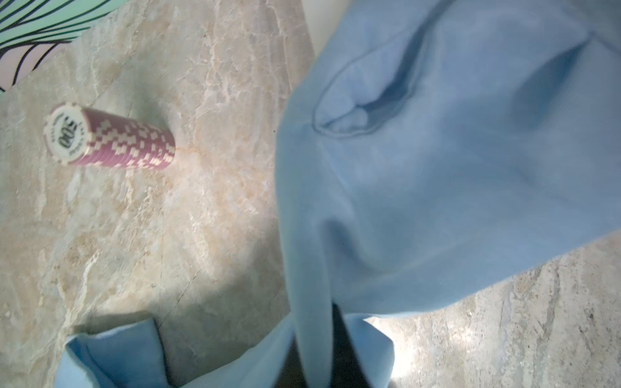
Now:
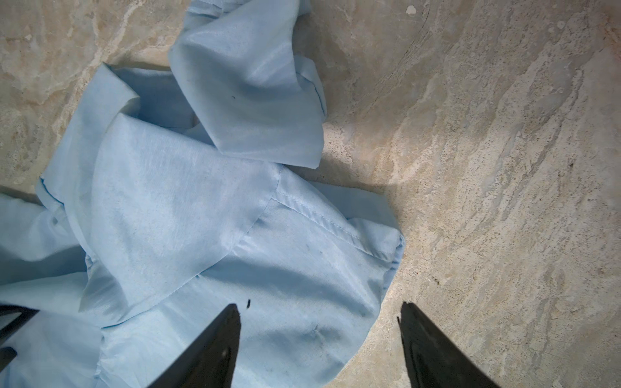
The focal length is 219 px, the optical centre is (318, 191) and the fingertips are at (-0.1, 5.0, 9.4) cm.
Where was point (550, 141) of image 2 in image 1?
[553, 295]
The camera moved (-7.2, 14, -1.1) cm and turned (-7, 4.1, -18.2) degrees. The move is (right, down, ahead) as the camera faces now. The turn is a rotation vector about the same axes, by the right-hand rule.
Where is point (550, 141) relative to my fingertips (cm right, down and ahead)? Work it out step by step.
Match in image 1: (553, 295)
Lens distortion: small
Corrected for the turn = (553, 295) rotated by (7, -4.1, 18.2) degrees = (475, 315)
Shift in y = 315 − 141 = 174 px
Pixels from centre = 315 − 191 = 124 px
Depth = (focal length × move down − pixels from centre × move ahead) ÷ shift = (219 × 14 − 124 × (-1.1)) ÷ 174 = (3066 − (-136.4)) ÷ 174 = 3202.4 ÷ 174 = 18.4 cm
Right of the camera ≈ 19.6 cm
Down from the camera ≈ -4.0 cm
Offset = (right, down, depth) − fingertips = (19.6, -4.0, 18.4) − (-0.1, 5.0, 9.4) = (19.7, -9.0, 9.0) cm
Between the fingers? no
